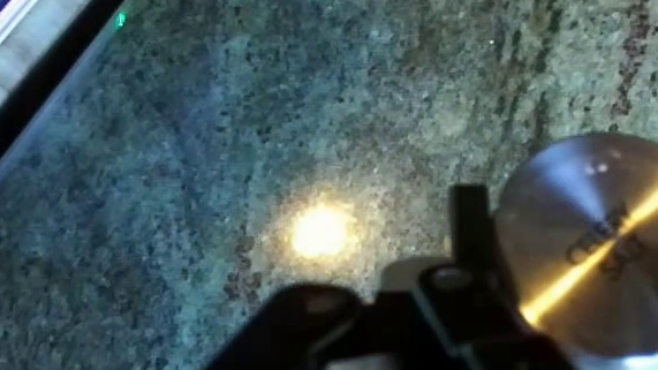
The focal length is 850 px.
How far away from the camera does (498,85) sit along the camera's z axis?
36.5 cm

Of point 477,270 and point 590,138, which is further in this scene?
point 590,138

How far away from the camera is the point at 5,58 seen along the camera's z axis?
17.91 inches

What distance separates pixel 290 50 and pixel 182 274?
0.109 metres

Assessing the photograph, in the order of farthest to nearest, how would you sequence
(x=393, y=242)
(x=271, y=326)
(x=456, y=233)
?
(x=393, y=242), (x=456, y=233), (x=271, y=326)

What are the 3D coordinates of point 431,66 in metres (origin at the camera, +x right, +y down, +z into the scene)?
(0.046, -0.053, 0.372)

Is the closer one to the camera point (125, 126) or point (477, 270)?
point (477, 270)

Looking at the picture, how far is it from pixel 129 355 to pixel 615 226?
0.895ft

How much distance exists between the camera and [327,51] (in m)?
0.382

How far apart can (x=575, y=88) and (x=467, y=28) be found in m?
0.055

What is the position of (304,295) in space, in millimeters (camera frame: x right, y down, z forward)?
(-3, 15, 120)

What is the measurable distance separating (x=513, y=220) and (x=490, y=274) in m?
0.019

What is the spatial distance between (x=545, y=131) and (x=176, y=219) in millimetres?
164

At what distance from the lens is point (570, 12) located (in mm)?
365

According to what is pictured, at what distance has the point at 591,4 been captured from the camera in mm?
364

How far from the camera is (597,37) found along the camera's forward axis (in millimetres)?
361

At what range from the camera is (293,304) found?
0.390 ft

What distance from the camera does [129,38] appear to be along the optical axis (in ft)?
1.314

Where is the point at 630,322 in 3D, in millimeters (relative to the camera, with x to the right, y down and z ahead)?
(49, 22, 132)

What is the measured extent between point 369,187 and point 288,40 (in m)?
0.078

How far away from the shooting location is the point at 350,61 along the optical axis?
14.91 inches

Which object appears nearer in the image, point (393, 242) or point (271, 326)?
point (271, 326)

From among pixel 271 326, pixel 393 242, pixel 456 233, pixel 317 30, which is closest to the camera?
pixel 271 326
